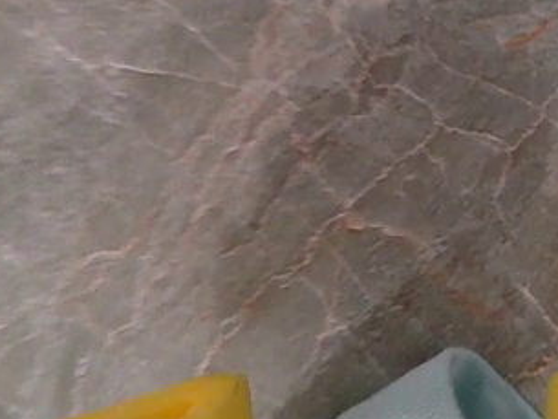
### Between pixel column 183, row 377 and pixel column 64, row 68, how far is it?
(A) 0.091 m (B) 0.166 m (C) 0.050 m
(C) 0.050 m

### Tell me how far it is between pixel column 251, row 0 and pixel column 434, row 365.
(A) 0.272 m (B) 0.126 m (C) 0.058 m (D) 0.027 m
(C) 0.058 m

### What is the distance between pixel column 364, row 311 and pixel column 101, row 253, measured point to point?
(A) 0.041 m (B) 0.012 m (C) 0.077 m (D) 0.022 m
(A) 0.041 m

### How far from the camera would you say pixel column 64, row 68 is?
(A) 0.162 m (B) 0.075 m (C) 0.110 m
(C) 0.110 m

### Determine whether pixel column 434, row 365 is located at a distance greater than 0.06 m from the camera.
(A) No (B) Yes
(B) Yes

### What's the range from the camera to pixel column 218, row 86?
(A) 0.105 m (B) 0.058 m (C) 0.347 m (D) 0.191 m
(A) 0.105 m

